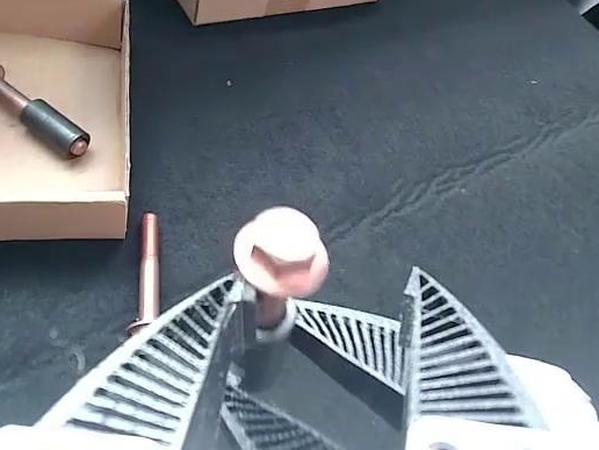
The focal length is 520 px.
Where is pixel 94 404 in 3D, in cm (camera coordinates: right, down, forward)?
(-3.4, 2.9, 8.9)

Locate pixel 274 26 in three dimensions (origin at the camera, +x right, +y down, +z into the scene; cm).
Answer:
(-2.5, -19.7, 51.5)

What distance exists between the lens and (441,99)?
1.649 ft

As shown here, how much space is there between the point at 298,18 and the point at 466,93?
0.19 m

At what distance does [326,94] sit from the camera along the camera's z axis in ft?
1.54

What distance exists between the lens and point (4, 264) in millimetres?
302

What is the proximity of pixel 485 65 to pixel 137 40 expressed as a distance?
1.174 feet

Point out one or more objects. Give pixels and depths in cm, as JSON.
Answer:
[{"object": "loose bolt", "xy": [149, 266], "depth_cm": 30.6}]

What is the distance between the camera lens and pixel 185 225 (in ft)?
1.14

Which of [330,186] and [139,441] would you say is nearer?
[139,441]

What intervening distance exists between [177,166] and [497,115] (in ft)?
1.04

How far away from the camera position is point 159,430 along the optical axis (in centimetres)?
8.6

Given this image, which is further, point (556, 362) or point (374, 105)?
point (374, 105)

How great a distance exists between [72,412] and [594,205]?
1.542 ft

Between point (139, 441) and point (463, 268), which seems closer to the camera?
point (139, 441)

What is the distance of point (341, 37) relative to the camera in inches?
20.83

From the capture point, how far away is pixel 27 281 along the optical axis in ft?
0.98

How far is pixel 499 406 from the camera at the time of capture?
3.51 inches
